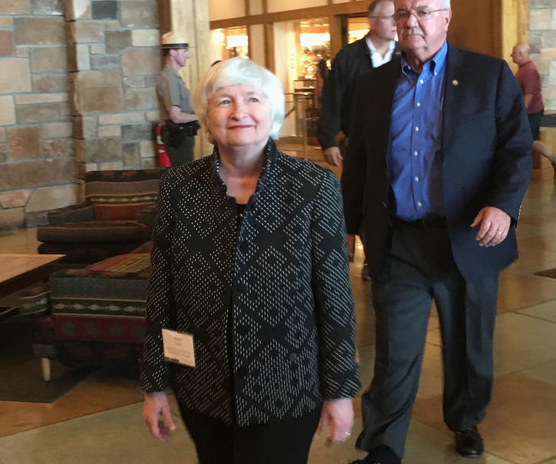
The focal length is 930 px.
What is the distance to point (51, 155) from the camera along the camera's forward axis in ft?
31.0

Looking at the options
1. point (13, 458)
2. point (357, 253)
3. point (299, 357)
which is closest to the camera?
point (299, 357)

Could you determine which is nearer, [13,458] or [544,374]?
[13,458]

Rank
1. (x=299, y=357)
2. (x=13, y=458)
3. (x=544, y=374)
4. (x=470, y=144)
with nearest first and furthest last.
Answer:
(x=299, y=357)
(x=470, y=144)
(x=13, y=458)
(x=544, y=374)

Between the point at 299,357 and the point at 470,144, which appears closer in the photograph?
the point at 299,357

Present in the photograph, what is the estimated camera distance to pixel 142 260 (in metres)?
4.77

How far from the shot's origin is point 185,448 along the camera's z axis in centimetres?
359

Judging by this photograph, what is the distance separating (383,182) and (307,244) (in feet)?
3.71

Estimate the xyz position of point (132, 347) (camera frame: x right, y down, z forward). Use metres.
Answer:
(-0.69, 0.54, 4.34)

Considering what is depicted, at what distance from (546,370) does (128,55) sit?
6329mm

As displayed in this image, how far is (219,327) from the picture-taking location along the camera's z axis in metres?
2.00

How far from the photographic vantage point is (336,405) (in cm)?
208

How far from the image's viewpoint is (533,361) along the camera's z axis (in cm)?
447

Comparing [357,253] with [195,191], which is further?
[357,253]

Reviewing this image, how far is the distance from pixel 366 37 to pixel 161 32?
4557 millimetres

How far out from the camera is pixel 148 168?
9.80 meters

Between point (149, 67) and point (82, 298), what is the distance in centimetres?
565

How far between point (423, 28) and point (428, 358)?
6.91 feet

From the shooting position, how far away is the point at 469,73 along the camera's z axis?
3029mm

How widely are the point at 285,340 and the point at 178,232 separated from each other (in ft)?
1.11

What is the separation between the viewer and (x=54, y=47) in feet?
30.6

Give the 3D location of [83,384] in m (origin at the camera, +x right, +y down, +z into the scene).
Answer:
(-0.94, 0.74, 4.43)

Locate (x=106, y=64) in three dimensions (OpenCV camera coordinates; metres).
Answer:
(-1.74, -1.71, 9.39)
